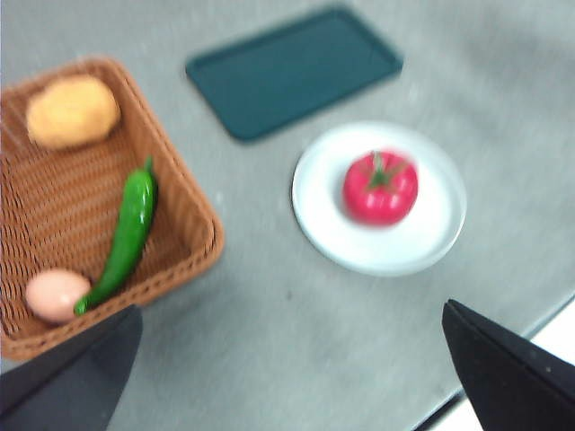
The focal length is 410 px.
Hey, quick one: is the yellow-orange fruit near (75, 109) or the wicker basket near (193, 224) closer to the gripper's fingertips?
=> The wicker basket.
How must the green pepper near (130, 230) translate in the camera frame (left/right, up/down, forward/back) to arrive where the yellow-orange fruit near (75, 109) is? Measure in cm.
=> 7.0 cm to the left; 12.3 cm up; 3.3 cm forward.
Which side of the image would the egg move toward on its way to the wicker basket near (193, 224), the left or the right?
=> Right.
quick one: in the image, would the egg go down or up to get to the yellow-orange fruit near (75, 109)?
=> Up.
